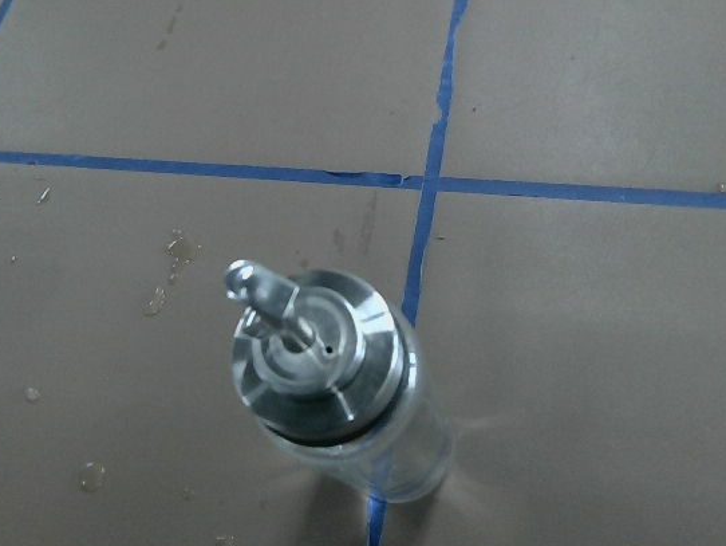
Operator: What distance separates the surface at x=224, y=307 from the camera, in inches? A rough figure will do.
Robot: 15 in
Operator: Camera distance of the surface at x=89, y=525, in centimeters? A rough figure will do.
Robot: 34 cm
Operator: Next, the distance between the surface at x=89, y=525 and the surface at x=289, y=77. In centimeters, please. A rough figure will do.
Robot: 31 cm
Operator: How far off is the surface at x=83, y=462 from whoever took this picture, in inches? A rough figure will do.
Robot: 14 in
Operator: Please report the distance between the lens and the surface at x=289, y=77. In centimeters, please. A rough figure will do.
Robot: 44 cm
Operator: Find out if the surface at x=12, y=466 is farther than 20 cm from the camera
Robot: yes
